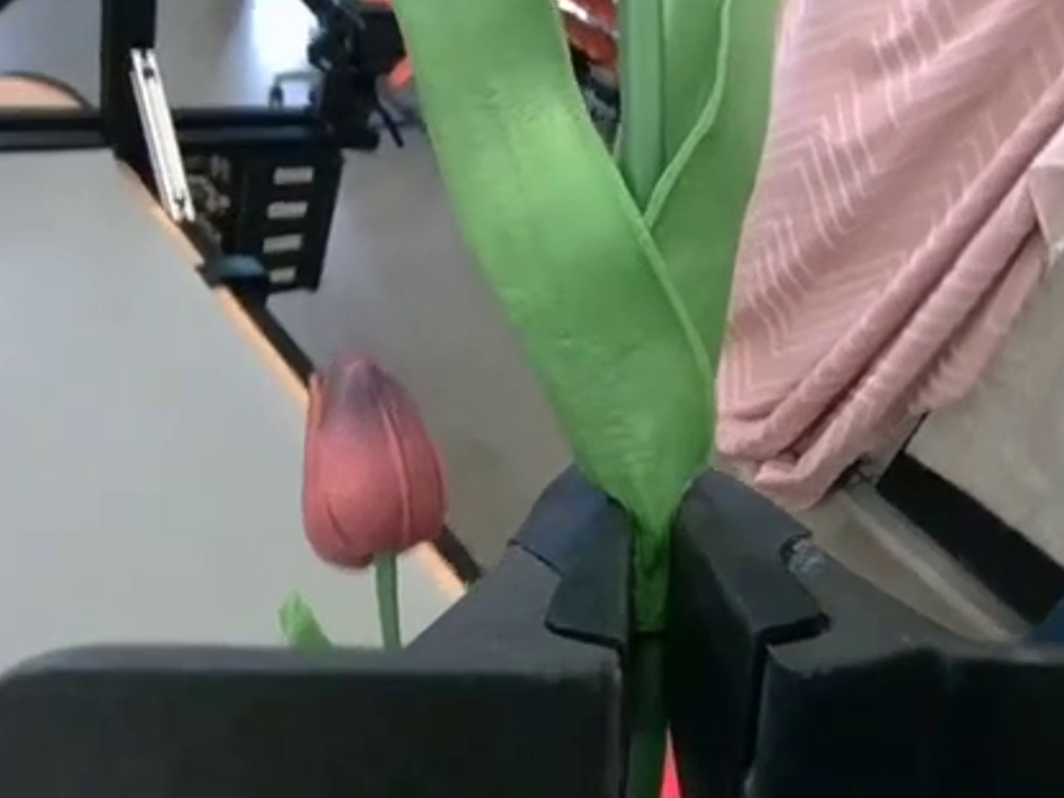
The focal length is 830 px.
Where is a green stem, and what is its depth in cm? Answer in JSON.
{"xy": [387, 558], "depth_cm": 17.7}
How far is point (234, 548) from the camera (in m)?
0.474
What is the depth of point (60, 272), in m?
0.606
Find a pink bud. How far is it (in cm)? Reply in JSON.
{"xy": [372, 494], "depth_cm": 17.2}
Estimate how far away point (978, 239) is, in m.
1.666
